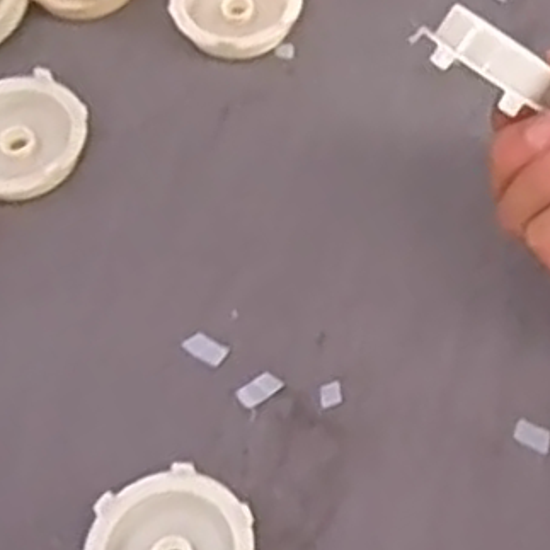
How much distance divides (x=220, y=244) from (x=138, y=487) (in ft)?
0.355

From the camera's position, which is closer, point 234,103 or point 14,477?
point 14,477

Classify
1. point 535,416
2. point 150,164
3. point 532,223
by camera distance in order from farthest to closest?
point 150,164 → point 535,416 → point 532,223

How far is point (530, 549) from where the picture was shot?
0.379 meters

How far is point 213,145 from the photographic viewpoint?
1.544ft

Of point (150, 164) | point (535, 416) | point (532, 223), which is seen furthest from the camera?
point (150, 164)

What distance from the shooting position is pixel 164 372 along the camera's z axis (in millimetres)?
422

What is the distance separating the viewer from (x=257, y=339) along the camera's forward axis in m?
0.422

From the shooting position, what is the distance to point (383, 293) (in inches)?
16.83

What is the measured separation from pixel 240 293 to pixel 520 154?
0.126m

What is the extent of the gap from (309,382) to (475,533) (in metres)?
0.081

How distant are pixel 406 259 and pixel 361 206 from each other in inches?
1.24

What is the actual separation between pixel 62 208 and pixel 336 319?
12.4cm

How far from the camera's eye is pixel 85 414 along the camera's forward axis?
1.375 feet

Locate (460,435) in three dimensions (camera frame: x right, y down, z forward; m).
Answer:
(0.068, 0.058, 0.398)

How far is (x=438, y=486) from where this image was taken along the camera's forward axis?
15.36 inches

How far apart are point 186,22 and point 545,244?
208 mm

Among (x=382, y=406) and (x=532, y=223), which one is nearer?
(x=532, y=223)

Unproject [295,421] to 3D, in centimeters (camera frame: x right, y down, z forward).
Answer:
(0.8, 5.3, 40.6)

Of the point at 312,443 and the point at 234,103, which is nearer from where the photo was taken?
the point at 312,443

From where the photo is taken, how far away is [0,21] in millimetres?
482

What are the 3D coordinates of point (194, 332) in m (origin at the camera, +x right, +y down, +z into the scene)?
(-0.030, 0.022, 0.426)

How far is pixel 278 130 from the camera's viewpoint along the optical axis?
0.473 meters
